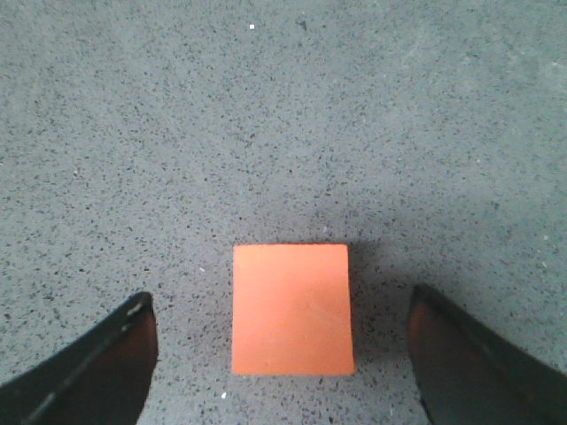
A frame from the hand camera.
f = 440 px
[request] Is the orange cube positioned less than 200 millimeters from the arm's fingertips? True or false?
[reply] True
